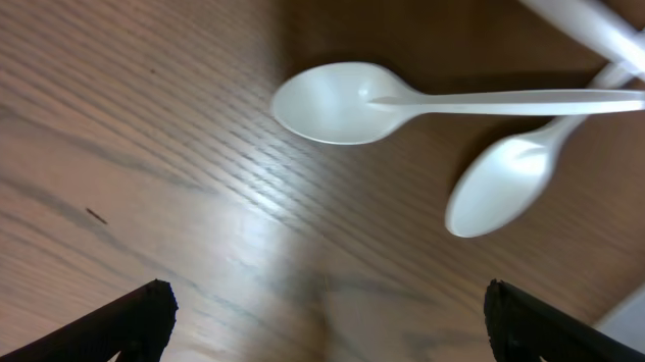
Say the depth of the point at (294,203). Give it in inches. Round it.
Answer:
The camera is 7 inches from the point at (294,203).
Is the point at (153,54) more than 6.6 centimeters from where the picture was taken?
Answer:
yes
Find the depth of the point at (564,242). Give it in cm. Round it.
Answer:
Roughly 19 centimeters.
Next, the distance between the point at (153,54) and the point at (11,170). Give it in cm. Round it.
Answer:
The distance is about 11 centimeters.
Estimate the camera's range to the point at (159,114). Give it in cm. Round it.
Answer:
Close to 17 centimeters.
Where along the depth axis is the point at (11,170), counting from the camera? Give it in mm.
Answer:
The depth is 186 millimeters.
